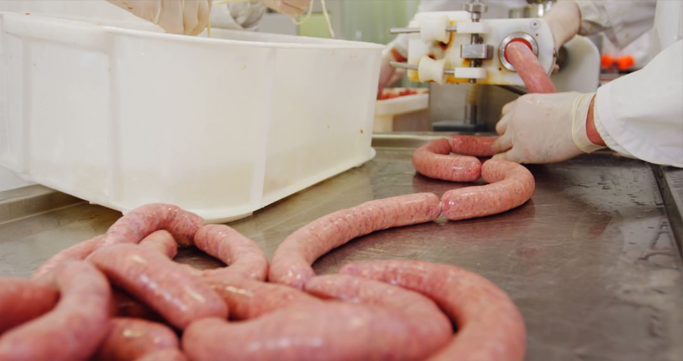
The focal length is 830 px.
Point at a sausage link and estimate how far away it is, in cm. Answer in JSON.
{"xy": [344, 231], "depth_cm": 71.8}
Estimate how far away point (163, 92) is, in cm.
71.6
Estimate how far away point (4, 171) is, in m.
0.857
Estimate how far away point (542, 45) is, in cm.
97.7
